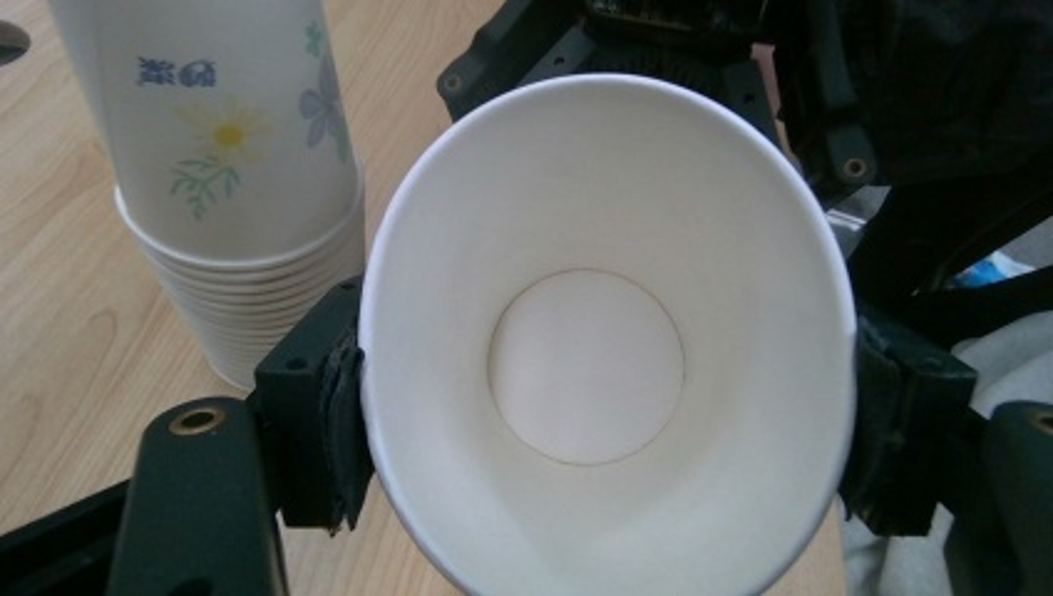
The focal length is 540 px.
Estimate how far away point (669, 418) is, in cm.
11.9
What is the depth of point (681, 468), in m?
0.10
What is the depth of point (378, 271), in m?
0.08
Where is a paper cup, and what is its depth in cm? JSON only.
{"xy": [597, 346], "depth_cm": 12.7}
